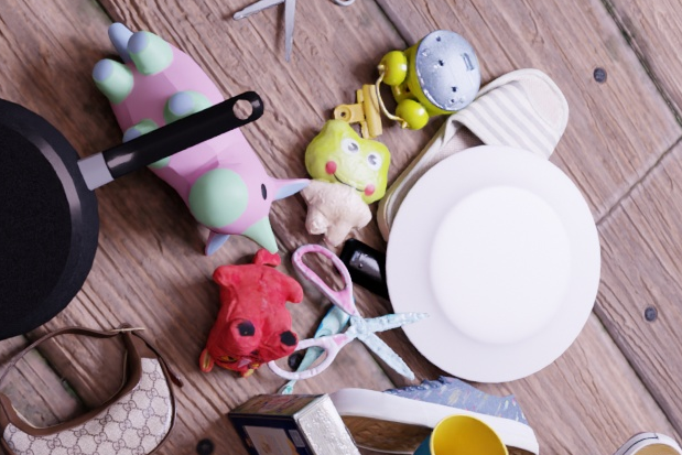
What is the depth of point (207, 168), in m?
0.847
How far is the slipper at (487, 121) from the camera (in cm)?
105.4
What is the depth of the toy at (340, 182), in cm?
99.5
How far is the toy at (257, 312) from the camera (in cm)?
95.0
